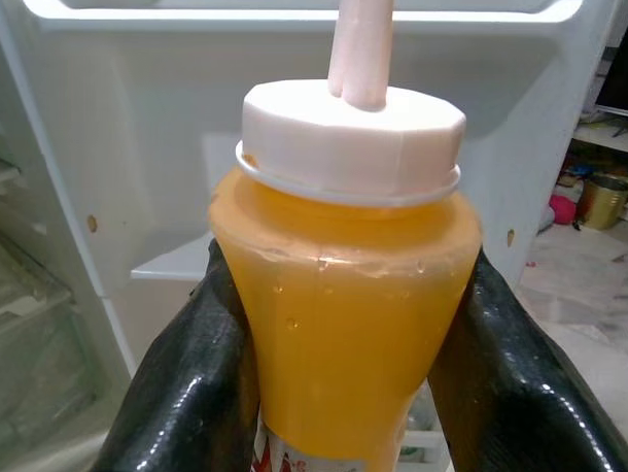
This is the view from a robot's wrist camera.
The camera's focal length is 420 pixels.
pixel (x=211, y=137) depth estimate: 34.0 cm
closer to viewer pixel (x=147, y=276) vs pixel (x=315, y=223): Pixel (x=315, y=223)
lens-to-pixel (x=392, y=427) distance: 7.9 cm
